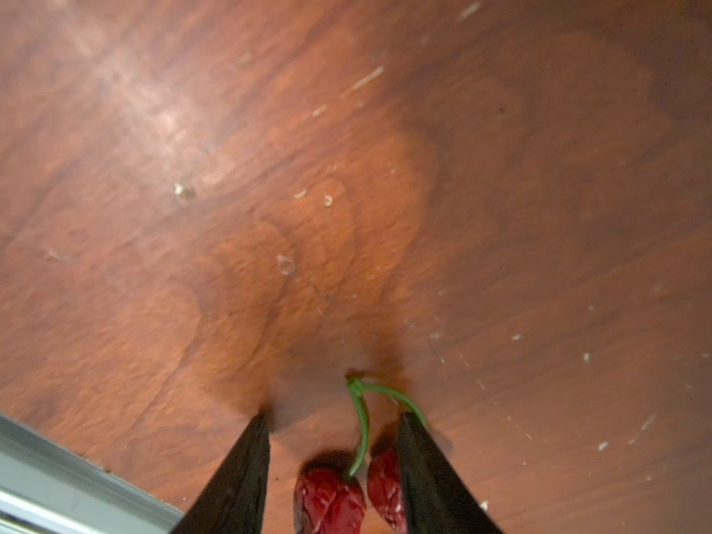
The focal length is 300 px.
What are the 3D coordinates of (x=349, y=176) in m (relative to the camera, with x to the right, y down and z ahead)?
(-0.002, -0.018, 0.063)

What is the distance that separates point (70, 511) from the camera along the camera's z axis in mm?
112

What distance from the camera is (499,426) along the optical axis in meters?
0.116

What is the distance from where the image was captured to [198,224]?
2.49 inches

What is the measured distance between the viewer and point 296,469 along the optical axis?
0.369 feet

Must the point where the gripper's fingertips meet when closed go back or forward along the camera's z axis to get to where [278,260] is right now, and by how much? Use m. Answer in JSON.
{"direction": "back", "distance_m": 0.025}

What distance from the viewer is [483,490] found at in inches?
5.45

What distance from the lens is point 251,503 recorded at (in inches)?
2.81

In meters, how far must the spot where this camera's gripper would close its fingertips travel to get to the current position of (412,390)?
0.028

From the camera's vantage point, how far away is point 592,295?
0.089 m

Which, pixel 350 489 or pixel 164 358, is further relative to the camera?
pixel 350 489

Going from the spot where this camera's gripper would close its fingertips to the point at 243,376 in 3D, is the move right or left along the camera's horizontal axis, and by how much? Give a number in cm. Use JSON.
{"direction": "left", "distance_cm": 2.5}

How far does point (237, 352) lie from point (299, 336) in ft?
0.058

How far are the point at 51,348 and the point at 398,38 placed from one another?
0.349 feet

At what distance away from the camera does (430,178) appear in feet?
0.217

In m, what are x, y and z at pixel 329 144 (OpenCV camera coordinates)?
(-0.006, -0.023, 0.060)

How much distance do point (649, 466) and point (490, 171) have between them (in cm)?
16.2

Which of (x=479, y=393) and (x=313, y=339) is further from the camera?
(x=479, y=393)

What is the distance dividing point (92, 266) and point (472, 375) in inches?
4.26

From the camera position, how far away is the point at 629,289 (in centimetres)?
9.0

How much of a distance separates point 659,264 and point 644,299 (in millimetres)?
11

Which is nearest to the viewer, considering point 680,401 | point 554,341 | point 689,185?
point 689,185

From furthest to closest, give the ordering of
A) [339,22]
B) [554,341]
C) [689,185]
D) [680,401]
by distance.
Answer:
[680,401], [554,341], [689,185], [339,22]

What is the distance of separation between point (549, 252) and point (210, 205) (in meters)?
0.083

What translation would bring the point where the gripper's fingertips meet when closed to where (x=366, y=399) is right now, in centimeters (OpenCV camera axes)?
(1.1, -0.9, 0.3)

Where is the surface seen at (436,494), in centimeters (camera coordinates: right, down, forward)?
(1.7, 4.7, 6.9)
